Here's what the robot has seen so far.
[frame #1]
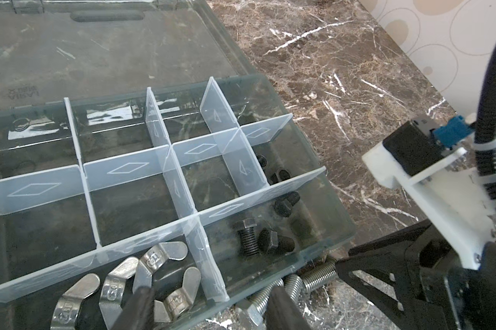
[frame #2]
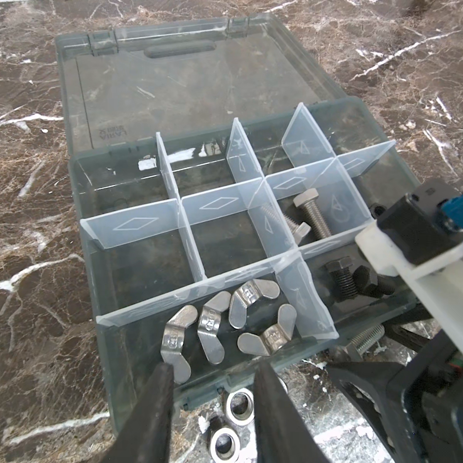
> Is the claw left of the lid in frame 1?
No.
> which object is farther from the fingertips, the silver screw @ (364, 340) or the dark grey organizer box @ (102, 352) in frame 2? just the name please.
The silver screw.
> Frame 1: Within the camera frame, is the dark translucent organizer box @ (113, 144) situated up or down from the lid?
Down.
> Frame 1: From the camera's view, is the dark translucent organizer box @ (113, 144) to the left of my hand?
Yes.
